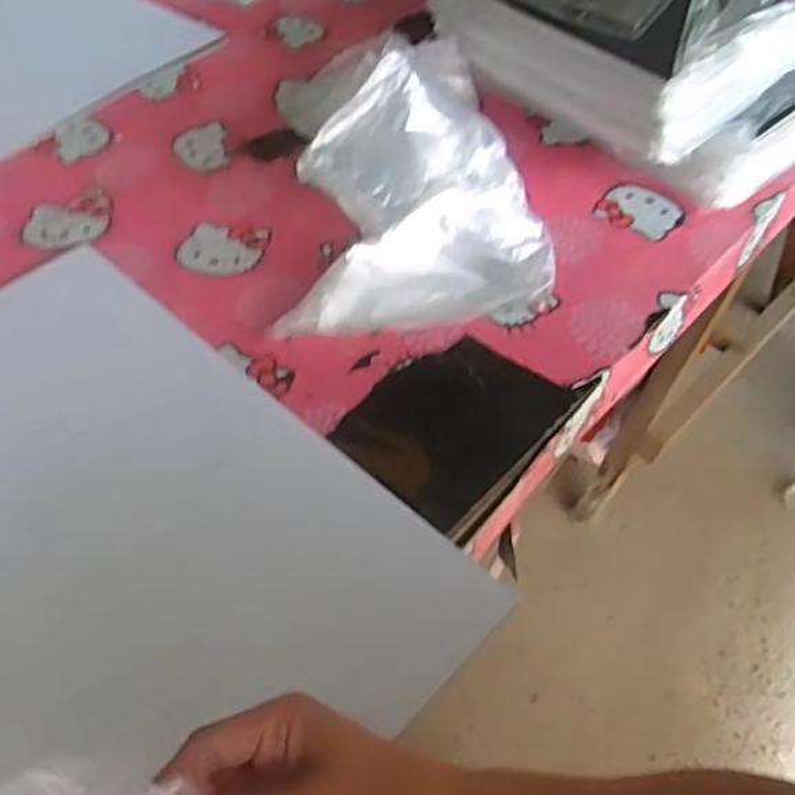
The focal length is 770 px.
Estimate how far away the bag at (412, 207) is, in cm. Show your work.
Edge pixels: (400, 37), (400, 330)
Physical size ≈ 27.0 cm
Apparent size = 330 - 37 = 293 px
Distance = focal length · physical size / apparent size = 770 · 27.0 / 293 = 71.0 cm
